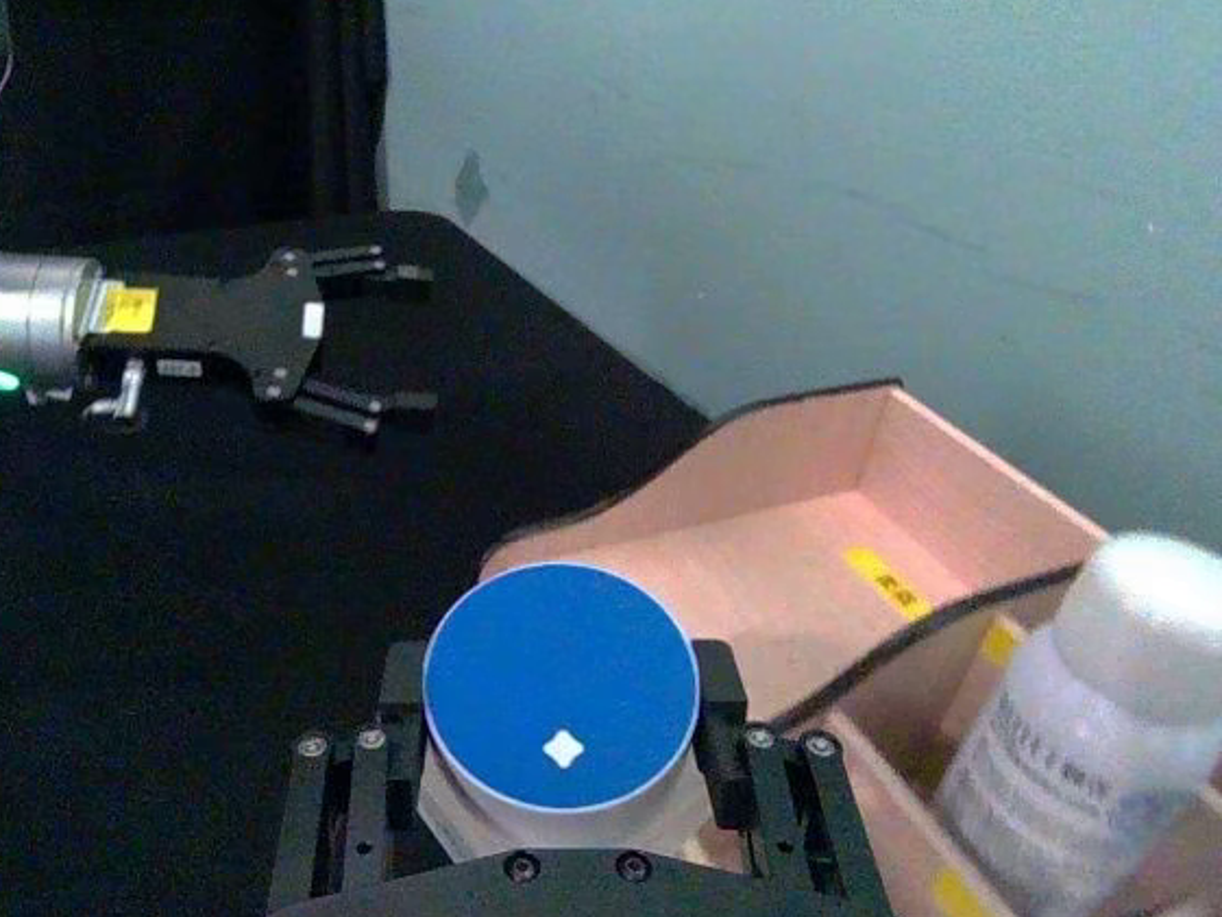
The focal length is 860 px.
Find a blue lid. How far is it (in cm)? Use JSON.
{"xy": [560, 676], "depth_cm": 14.4}
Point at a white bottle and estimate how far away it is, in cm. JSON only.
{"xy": [1094, 741], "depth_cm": 18.9}
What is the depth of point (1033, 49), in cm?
35.4
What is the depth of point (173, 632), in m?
0.40
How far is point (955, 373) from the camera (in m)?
0.42
